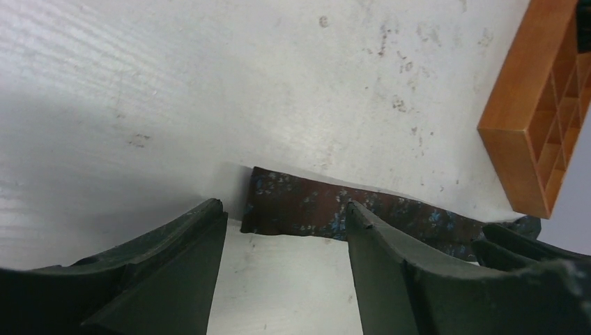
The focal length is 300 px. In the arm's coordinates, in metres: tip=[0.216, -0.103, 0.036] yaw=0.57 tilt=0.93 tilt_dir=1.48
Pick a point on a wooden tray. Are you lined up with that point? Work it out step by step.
Wooden tray: pixel (528, 112)
Going straight down, the gripper lands at: (254, 193)
Offset right in the picture ~ 0.320 m
Offset up in the picture ~ 0.045 m
Picture right, in the arm's axes = (cos(yaw), sin(yaw)) = (cos(0.57), sin(0.57)) = (0.842, 0.540)
Picture up, in the arm's axes = (-sin(yaw), cos(yaw)) = (-0.540, 0.842)
Move = offset right * picture right + offset up * picture up = 0.320 * (0.842, 0.540) + 0.045 * (-0.540, 0.842) = (0.245, 0.211) m
Target = tip + move = (0.216, -0.103) + (0.245, 0.211) = (0.461, 0.108) m
Distance to move = sqrt(0.245**2 + 0.211**2) = 0.323 m
Lined up (within 0.02 m)? 0.323 >= 0.02, so no
